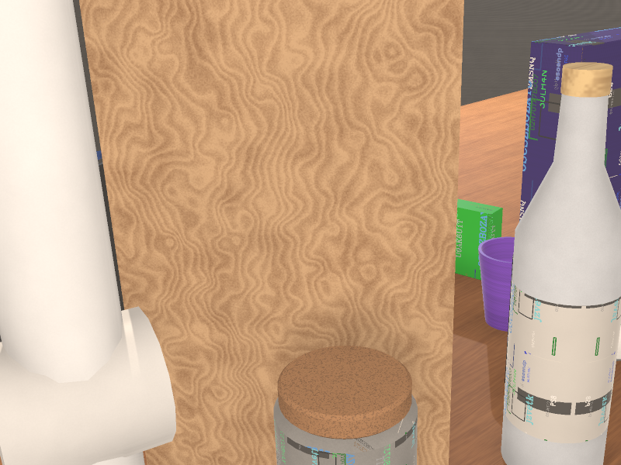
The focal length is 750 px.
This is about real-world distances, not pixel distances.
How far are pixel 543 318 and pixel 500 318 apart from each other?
0.26 meters

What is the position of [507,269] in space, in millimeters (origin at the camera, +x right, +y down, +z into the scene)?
(193, 36, 736)

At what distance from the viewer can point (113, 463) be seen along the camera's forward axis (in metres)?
0.41

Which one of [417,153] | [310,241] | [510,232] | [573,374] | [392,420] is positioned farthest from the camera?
[510,232]

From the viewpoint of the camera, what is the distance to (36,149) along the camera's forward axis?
13.65 inches

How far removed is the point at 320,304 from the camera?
47.7 cm

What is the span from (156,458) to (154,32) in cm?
30.0

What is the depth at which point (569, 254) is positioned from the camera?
0.49 meters

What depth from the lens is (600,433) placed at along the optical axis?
1.783 feet

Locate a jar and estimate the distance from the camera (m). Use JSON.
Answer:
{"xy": [345, 409], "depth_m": 0.399}

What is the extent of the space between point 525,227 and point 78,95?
0.30m

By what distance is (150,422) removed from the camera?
40.6cm

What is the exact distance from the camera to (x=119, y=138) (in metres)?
0.46

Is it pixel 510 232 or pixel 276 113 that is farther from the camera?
pixel 510 232

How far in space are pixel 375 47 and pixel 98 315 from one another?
0.21 m

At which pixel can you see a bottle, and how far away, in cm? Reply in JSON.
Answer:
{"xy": [566, 291], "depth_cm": 49.5}

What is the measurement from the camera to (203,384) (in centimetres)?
51.3

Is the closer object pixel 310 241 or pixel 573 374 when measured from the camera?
pixel 310 241

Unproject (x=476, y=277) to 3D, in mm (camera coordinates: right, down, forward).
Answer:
(196, 54, 887)
